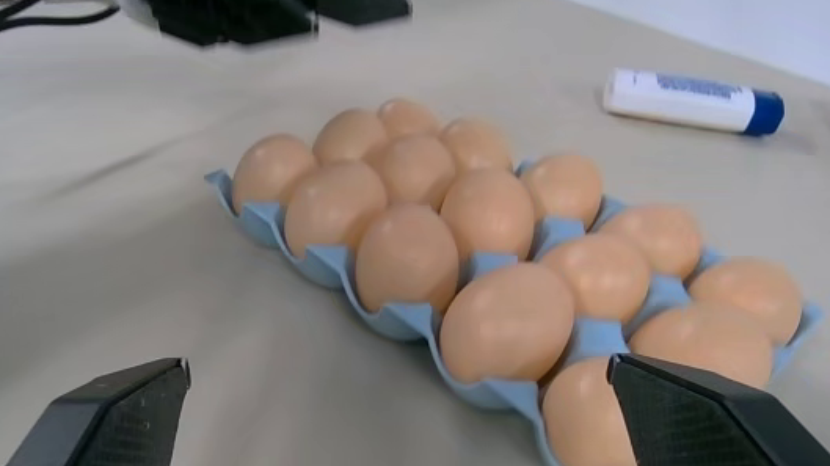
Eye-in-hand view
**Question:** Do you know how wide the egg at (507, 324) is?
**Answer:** 4.6 centimeters.

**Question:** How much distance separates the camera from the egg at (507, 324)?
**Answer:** 21.4 centimeters.

